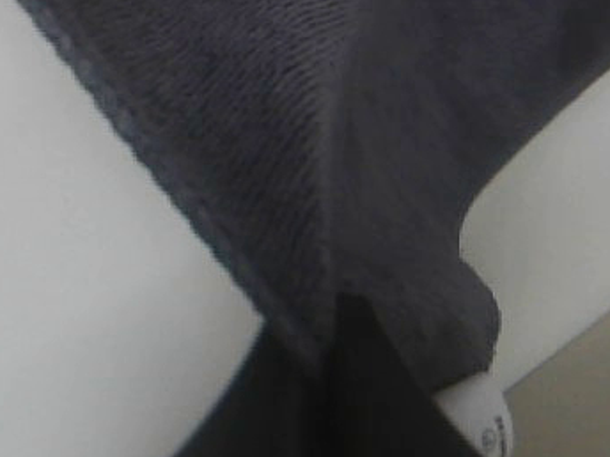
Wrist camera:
Can you measure point <7, 240> to point <525, 270> (mm)?
172 mm
In the actual world, point <550, 263> is how far from point <504, 18> (mm)?
88 mm
What's the distance from my viewpoint to point <461, 202> (mm)?
294 mm
